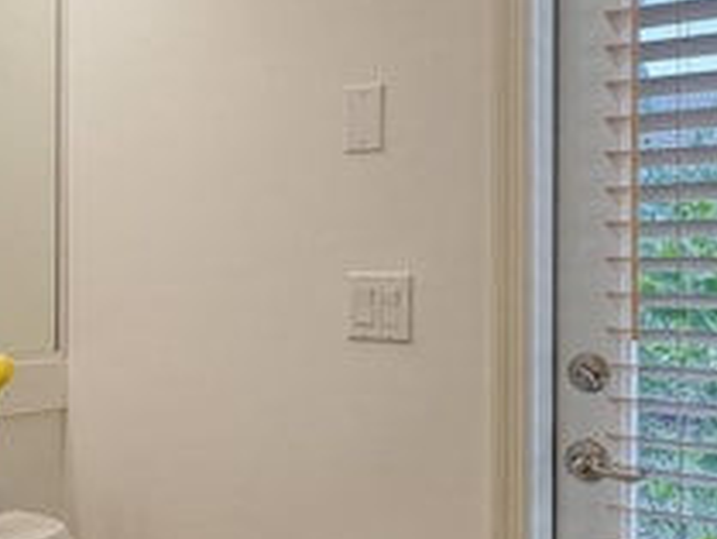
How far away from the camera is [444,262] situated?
1639 millimetres

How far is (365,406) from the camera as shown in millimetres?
1699

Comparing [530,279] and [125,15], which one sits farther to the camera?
[125,15]

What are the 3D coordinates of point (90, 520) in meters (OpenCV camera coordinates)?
(-0.53, 0.49, 1.96)

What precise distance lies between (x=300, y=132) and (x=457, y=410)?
0.52m

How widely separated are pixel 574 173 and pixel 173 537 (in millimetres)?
949

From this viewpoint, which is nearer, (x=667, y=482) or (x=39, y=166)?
(x=667, y=482)

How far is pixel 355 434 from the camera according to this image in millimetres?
1706

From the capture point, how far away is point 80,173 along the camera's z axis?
1.96m

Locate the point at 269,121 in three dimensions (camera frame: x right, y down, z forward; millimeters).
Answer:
(-161, -253, 1770)

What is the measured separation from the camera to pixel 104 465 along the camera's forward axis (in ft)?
6.38

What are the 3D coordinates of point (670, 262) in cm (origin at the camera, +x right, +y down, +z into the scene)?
(44, -1, 159)

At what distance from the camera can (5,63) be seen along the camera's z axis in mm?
1901

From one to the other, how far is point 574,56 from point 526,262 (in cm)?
33

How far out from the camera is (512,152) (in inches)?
62.3

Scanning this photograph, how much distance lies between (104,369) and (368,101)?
2.39ft

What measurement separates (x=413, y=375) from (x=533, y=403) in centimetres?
19

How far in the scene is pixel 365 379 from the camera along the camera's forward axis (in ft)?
5.57

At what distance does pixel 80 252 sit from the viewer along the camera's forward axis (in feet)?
6.45

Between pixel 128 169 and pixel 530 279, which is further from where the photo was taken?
pixel 128 169

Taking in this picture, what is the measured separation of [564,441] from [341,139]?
1.93 ft
